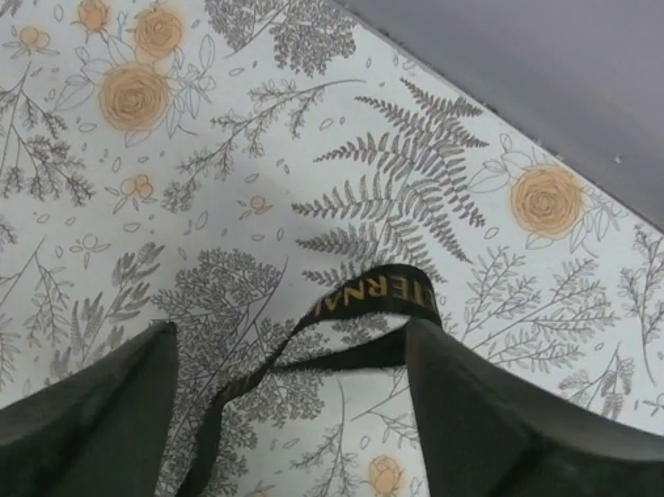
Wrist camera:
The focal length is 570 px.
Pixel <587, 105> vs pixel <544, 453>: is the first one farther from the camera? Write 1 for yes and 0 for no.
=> 1
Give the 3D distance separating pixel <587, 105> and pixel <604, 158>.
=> Roughly 3.5 cm in a straight line.
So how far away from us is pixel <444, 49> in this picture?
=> I'd say 33.1 cm.
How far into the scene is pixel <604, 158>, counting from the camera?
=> Looks like 32.7 cm.
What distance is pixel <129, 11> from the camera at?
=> It's about 32.2 cm away.
